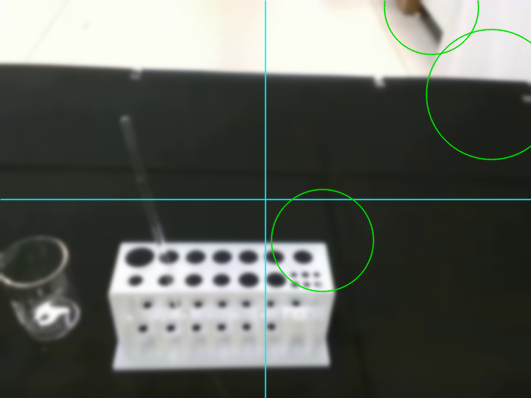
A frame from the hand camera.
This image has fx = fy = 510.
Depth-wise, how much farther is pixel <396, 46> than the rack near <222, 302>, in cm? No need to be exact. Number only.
192

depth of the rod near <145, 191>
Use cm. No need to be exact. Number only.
50

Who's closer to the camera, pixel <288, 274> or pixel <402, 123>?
pixel <288, 274>

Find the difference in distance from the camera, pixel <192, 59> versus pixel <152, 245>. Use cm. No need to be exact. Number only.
170

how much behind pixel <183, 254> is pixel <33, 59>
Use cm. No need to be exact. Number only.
163

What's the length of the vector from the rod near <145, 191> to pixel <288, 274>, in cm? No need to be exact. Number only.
17

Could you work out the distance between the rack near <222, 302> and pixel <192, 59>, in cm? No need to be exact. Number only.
188

